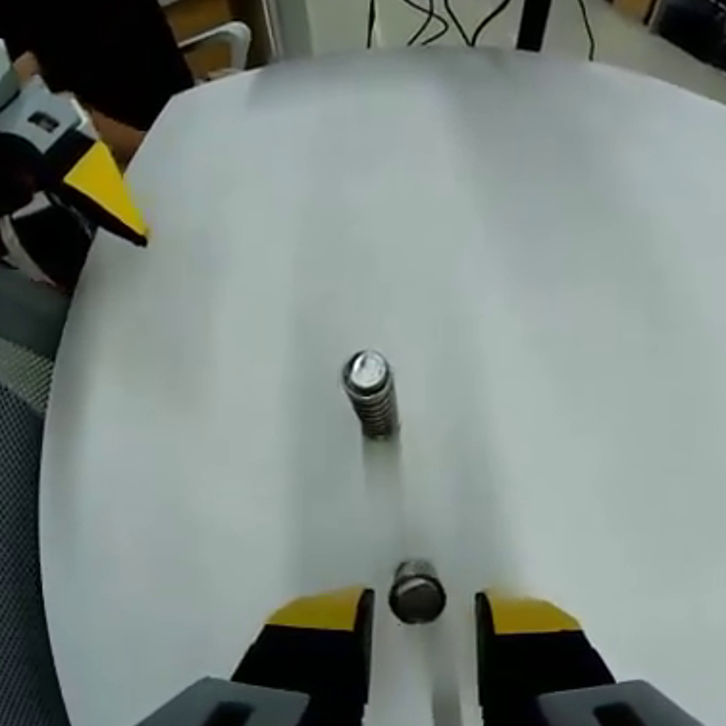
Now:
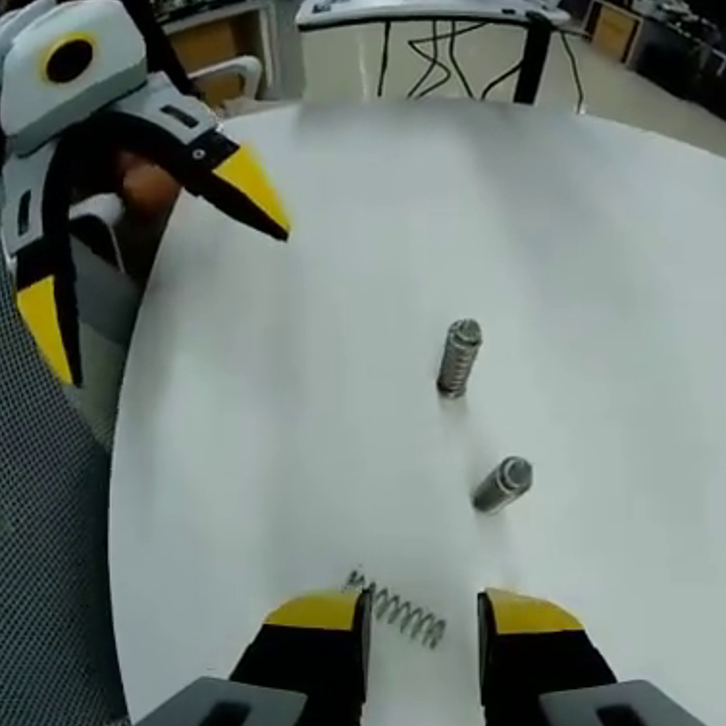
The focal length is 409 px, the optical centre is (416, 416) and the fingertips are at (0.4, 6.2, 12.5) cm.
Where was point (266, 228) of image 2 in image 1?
[132, 239]
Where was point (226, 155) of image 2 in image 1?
[77, 158]
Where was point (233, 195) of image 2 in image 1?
[86, 203]
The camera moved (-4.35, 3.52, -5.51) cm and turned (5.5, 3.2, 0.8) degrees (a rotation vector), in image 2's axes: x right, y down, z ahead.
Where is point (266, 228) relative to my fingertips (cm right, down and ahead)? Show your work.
Match in image 1: (132, 239)
Lens distortion: too large to triangulate
Depth by eye ≈ 17.5 cm
Right of the camera ≈ -7.3 cm
Down from the camera ≈ -9.2 cm
Offset = (right, down, depth) − fingertips = (-7.3, -9.2, 17.5) − (0.4, 6.2, 12.5) = (-7.7, -15.4, 5.0) cm
Between the fingers? no
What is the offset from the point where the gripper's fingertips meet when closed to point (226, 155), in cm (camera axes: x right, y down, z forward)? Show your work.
Match in image 1: (77, 158)
Lens distortion: too large to triangulate
Depth by eye ≈ 14.8 cm
Right of the camera ≈ -9.0 cm
Down from the camera ≈ -12.3 cm
Offset = (right, down, depth) − fingertips = (-9.0, -12.3, 14.8) − (0.4, 6.2, 12.5) = (-9.4, -18.5, 2.3) cm
Between the fingers? no
